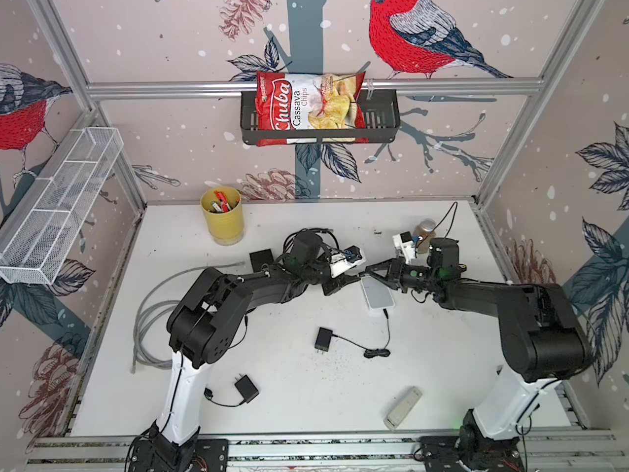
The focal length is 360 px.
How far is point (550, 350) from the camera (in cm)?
49.6
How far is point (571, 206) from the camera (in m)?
0.87
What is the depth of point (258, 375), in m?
0.86
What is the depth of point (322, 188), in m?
1.24
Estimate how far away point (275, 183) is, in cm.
122.5
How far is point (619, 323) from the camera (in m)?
0.75
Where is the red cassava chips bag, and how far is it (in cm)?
(283, 100), 88.8 cm
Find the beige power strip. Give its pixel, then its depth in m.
(409, 399), 0.790 m
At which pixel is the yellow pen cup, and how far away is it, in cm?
(224, 213), 100.3 cm
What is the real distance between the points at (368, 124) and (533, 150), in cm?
48.0
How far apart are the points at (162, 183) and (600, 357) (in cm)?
128.6
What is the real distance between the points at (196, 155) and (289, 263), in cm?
54.2
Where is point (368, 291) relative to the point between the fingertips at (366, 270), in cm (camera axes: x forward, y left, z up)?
4.6, -1.5, -6.4
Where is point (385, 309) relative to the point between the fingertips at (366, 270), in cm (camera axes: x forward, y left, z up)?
2.3, -5.5, -10.9
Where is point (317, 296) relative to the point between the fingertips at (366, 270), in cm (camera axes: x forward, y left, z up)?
-5.0, 13.1, -5.9
